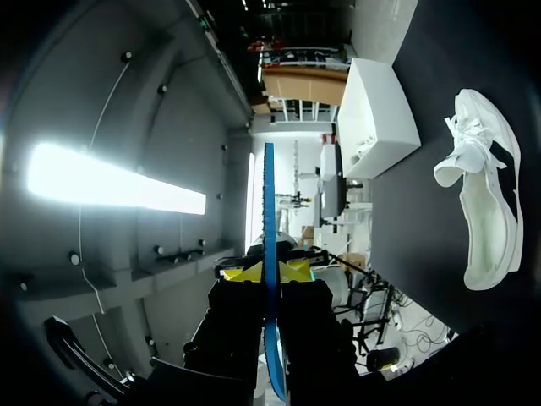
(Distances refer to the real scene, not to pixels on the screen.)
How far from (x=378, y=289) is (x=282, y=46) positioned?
157.20 inches

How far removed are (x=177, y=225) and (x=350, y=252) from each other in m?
3.411

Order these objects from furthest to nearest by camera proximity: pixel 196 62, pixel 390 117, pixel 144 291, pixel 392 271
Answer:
pixel 196 62 → pixel 144 291 → pixel 392 271 → pixel 390 117

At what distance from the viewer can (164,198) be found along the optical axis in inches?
65.01

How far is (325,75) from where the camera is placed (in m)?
2.611

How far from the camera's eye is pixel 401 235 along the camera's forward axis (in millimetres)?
441

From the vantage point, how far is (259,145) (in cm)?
511.3

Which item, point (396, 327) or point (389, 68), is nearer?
point (389, 68)

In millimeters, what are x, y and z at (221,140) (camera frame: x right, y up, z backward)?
(-1384, 1597, -4569)

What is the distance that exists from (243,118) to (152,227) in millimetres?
3902

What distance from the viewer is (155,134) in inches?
88.83

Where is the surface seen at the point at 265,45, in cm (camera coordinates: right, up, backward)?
(-11.3, 288.4, -242.6)

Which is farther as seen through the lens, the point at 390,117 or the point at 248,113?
the point at 248,113

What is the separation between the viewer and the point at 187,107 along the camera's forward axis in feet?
9.623

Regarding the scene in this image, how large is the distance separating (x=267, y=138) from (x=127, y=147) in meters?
4.114

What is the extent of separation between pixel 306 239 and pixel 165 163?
335.9 cm

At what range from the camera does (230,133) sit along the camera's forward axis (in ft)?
16.863

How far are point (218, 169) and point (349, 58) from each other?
4.058 metres

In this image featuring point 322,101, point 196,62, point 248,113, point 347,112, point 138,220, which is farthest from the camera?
point 248,113

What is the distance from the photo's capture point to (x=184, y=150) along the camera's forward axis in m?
3.111

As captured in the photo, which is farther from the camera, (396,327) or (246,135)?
(246,135)

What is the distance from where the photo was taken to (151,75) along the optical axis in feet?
4.923

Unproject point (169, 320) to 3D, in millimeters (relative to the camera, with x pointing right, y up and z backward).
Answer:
(-1884, -2220, -2336)
